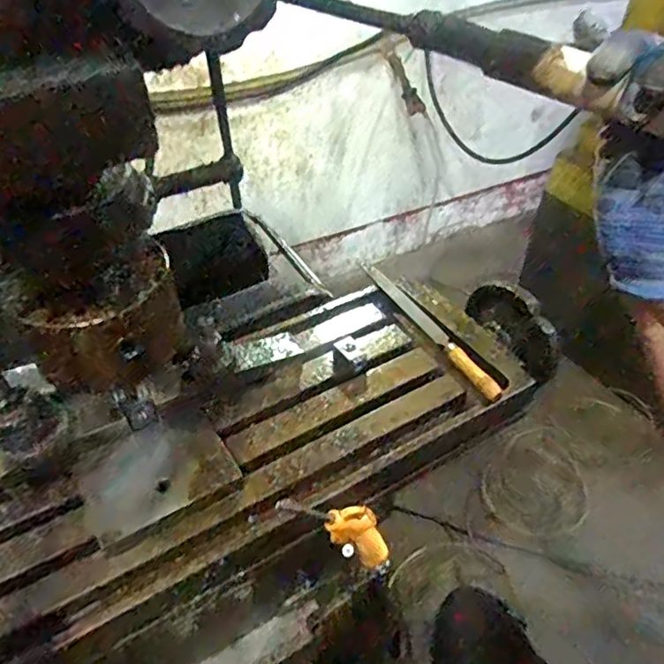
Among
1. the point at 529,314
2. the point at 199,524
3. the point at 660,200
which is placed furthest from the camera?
the point at 529,314

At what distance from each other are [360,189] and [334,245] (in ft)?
0.777

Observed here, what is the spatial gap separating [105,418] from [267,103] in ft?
4.617

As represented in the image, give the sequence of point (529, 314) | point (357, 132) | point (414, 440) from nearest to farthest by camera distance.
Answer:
point (414, 440) < point (529, 314) < point (357, 132)

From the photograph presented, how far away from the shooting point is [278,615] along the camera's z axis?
0.613 m

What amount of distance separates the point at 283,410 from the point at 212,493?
0.120m

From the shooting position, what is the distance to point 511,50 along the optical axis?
308mm

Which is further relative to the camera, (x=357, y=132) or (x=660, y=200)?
(x=357, y=132)

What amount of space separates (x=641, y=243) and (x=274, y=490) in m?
0.372

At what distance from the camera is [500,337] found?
763mm

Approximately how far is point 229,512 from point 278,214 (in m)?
1.511

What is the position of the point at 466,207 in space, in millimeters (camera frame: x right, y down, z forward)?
(589, -543, 2481)

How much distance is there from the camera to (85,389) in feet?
1.768

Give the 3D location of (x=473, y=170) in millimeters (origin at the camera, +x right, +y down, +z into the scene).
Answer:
(588, -668, 2352)

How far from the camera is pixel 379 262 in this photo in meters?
2.361

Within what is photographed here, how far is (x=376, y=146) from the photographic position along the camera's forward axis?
204.0 centimetres

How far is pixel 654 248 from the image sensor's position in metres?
0.279

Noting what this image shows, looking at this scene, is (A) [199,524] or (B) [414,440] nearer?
(A) [199,524]

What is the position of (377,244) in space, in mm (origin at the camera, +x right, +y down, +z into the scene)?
(184, -355, 2292)

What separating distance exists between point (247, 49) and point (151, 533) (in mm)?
1488

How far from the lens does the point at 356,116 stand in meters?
1.911

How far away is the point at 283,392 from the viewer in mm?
605

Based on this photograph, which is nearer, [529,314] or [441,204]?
[529,314]
